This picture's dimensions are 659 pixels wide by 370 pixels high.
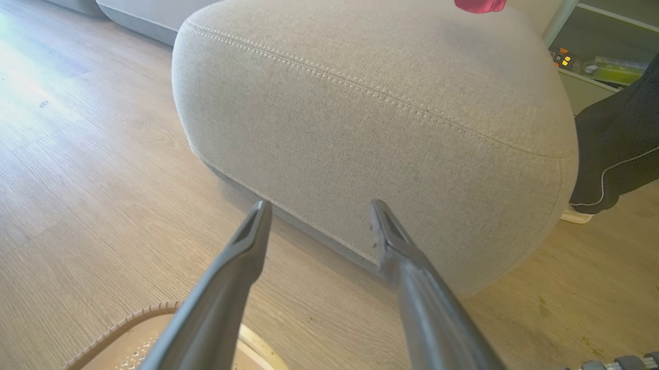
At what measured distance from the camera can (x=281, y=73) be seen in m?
0.293

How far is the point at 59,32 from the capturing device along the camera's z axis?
104.6cm

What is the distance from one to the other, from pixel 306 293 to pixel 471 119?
372mm

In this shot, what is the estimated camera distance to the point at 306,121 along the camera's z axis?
297 mm

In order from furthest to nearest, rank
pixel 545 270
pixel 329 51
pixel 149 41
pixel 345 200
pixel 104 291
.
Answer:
pixel 149 41, pixel 545 270, pixel 104 291, pixel 345 200, pixel 329 51

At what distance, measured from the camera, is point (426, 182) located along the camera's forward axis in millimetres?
257

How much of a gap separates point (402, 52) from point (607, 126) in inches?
22.02

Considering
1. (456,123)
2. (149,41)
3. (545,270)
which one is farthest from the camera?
(149,41)

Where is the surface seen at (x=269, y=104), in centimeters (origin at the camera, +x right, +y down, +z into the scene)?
(-7.2, -9.1, 31.2)

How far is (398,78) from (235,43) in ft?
0.682

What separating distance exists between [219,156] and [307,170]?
0.613 ft

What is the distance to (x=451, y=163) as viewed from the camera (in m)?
0.240

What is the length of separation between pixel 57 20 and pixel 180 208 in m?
1.452

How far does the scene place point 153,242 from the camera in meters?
0.461

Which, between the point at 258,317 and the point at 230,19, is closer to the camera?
the point at 230,19

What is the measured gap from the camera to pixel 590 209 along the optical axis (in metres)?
0.593

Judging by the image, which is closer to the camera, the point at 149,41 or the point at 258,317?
the point at 258,317

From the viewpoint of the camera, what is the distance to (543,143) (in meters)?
0.228

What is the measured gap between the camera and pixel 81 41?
1004 millimetres

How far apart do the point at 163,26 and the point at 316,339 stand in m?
1.176

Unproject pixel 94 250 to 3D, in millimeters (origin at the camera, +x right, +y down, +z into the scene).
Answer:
(-413, 129, 433)

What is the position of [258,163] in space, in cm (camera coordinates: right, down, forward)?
(-10.4, -2.2, 38.0)
